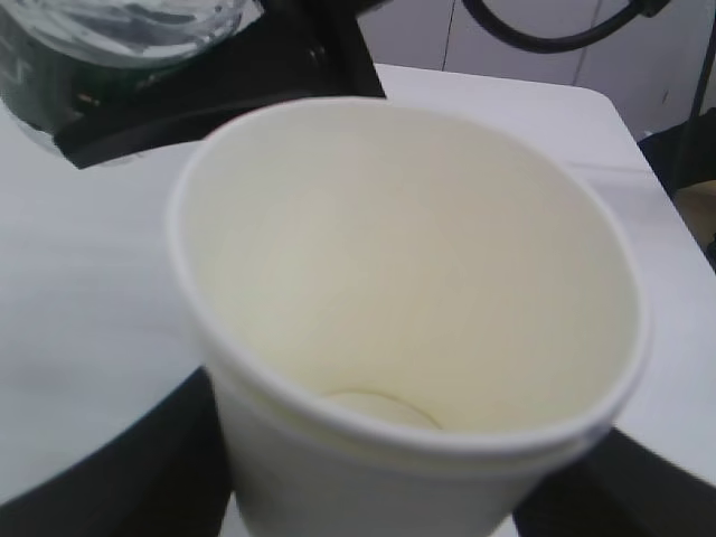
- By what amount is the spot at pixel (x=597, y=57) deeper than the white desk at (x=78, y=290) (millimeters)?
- Approximately 1304 mm.
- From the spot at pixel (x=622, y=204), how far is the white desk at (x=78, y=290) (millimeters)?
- Approximately 342 mm.
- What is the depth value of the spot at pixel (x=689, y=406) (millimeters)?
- Approximately 240 mm.
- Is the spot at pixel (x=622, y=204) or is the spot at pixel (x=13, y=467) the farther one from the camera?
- The spot at pixel (x=622, y=204).
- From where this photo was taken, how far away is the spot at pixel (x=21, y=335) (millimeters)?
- Approximately 242 mm.
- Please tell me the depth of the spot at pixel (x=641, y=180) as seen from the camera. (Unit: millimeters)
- Approximately 415 mm.
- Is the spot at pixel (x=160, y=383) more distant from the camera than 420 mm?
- No.
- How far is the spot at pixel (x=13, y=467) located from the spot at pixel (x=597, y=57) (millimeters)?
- Approximately 1713 mm.
